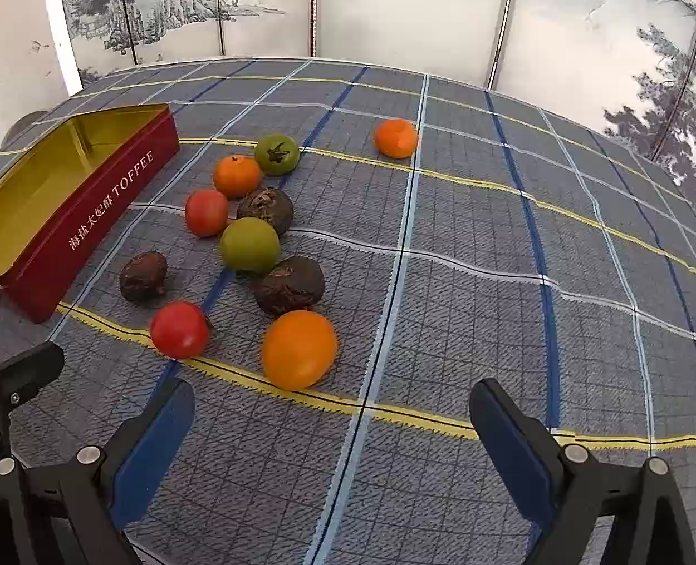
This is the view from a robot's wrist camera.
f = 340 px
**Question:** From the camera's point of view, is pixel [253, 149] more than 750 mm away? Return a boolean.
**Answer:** false

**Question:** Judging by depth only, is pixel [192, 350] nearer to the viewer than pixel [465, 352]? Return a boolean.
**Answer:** true

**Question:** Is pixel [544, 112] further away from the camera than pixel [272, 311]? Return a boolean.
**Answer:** true

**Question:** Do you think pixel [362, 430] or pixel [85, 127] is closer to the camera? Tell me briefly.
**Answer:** Looks like pixel [362, 430].

